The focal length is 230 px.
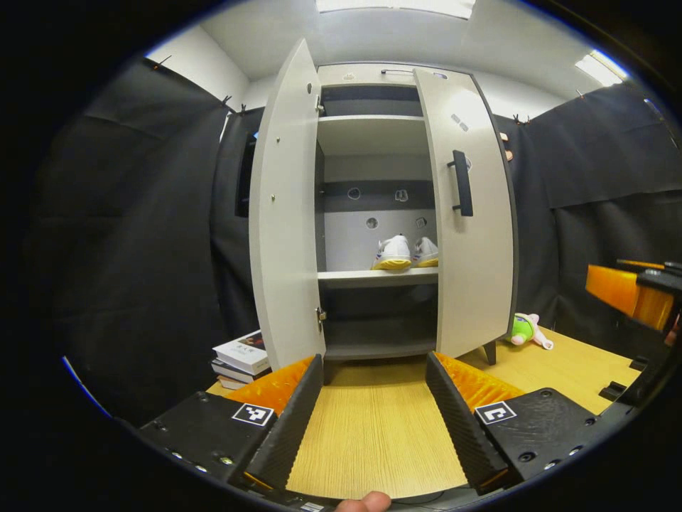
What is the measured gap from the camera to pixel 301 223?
0.401 meters

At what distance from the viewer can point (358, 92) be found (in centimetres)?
52.2

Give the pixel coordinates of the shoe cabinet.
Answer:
(381, 75)

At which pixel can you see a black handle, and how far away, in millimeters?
(462, 183), 366 millimeters

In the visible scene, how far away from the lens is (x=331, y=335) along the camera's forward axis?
57.3 centimetres

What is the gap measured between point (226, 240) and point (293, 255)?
68.3 centimetres

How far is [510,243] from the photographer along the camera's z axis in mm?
426

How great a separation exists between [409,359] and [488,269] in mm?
384

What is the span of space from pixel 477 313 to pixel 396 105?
745 mm

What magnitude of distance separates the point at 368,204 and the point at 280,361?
0.619 metres

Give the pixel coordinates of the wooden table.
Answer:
(374, 441)

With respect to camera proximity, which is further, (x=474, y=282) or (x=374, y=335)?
(x=374, y=335)

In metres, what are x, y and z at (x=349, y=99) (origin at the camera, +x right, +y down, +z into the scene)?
(0.001, -0.566, 0.566)

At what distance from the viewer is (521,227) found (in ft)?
2.826

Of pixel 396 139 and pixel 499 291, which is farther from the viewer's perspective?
pixel 396 139

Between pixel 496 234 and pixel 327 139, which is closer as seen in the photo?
pixel 496 234

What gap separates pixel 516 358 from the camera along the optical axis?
17.09 inches

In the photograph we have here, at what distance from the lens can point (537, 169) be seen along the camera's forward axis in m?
0.812

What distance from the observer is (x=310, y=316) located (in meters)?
0.415

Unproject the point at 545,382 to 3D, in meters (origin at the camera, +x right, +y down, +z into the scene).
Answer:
(0.464, 0.350, 0.282)
